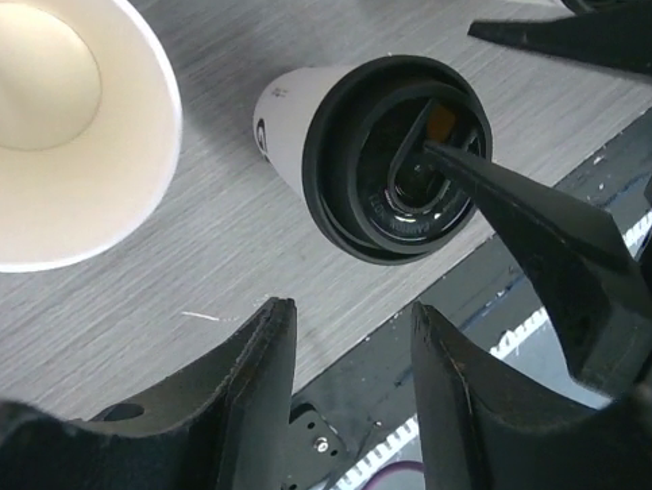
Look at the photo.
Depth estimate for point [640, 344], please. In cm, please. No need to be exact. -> 11 cm.
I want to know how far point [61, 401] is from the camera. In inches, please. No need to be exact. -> 12 in.
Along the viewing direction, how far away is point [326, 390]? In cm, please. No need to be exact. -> 40 cm.
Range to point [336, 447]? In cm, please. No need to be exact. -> 42 cm.
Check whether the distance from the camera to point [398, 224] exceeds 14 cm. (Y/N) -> Y.
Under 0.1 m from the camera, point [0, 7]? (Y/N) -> N.
